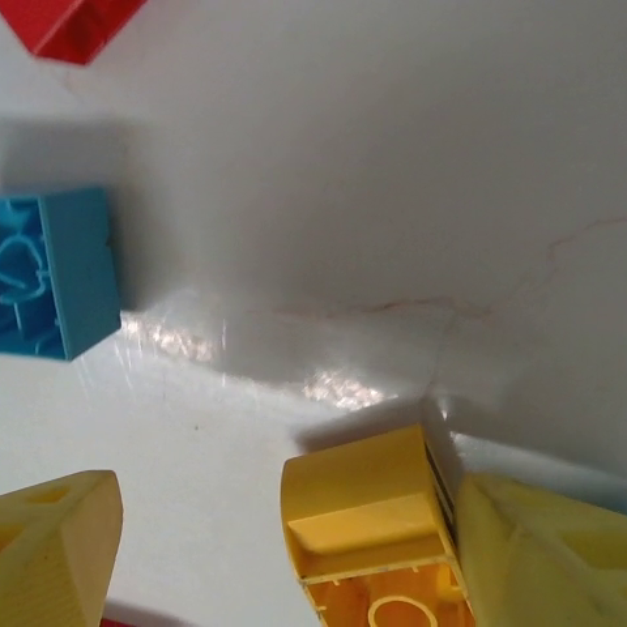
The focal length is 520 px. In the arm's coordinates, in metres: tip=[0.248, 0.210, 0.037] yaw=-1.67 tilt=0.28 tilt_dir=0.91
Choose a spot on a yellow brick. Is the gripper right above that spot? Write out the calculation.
Yellow brick: at (367, 524)
Spot straight below the gripper: (301, 460)
Offset right in the image ≈ 0.015 m
Offset up in the image ≈ -0.007 m
Image right, in the arm's axes = (cos(yaw), sin(yaw)) = (cos(-1.67), sin(-1.67)) = (-0.099, -0.995)
Image up, in the arm's axes = (-sin(yaw), cos(yaw)) = (0.995, -0.099)
Move = offset right · image right + offset up · image up = 0.015 · (-0.099, -0.995) + (-0.007) · (0.995, -0.099) = (-0.008, -0.014) m
Goal = tip + move = (0.248, 0.210) + (-0.008, -0.014) = (0.240, 0.196) m
Length of the move = √((-0.008)² + (-0.014)²) = 0.016 m
Lined up (within 0.02 m)? 0.016 < 0.02, so yes
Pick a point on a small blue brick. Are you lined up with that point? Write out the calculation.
Small blue brick: at (9, 272)
Spot straight below the gripper: (301, 460)
Offset right in the image ≈ -0.061 m
Offset up in the image ≈ 0.036 m
Image right, in the arm's axes = (cos(yaw), sin(yaw)) = (cos(-1.67), sin(-1.67)) = (-0.099, -0.995)
Image up, in the arm's axes = (-sin(yaw), cos(yaw)) = (0.995, -0.099)
Move = offset right · image right + offset up · image up = -0.061 · (-0.099, -0.995) + 0.036 · (0.995, -0.099) = (0.042, 0.057) m
Goal = tip + move = (0.248, 0.210) + (0.042, 0.057) = (0.290, 0.267) m
Length of the move = √(0.042² + 0.057²) = 0.071 m
Lined up (within 0.02 m)? 0.071 ≥ 0.02, so no
